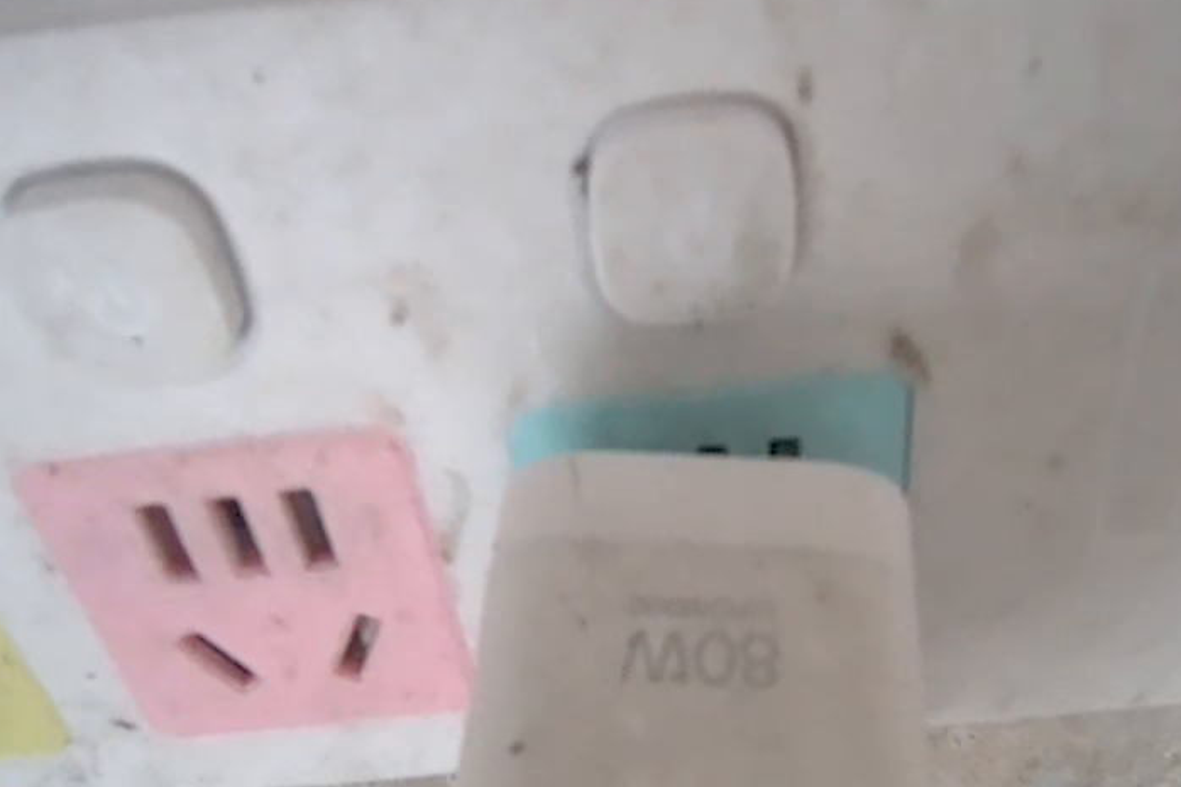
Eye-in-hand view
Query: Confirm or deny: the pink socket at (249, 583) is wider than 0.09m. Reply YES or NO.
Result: NO
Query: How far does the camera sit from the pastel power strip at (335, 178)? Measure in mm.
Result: approximately 86mm
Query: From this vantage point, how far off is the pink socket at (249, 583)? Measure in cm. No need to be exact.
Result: approximately 11cm
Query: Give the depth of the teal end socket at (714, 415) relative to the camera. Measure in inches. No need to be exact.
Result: approximately 4in
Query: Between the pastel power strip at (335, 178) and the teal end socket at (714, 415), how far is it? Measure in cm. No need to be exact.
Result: approximately 4cm
